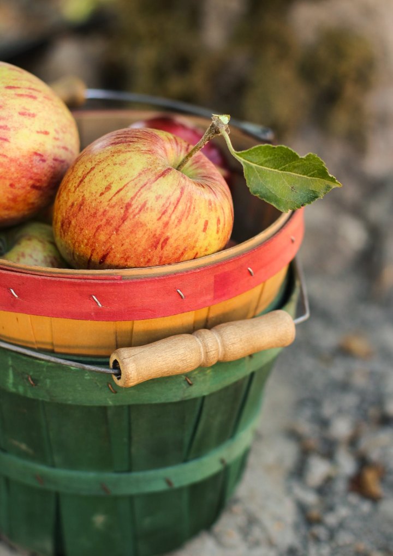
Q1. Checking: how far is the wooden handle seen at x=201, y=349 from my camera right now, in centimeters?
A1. Roughly 37.7 cm

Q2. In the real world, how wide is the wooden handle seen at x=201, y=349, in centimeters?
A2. Roughly 1.6 cm

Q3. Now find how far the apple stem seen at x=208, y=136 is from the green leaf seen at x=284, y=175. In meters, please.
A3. Roughly 0.038 m

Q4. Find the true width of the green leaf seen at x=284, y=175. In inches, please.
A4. Roughly 1.0 in

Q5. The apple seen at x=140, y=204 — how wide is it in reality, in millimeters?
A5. Roughly 76 mm

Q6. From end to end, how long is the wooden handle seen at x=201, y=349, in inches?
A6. Roughly 3.2 in

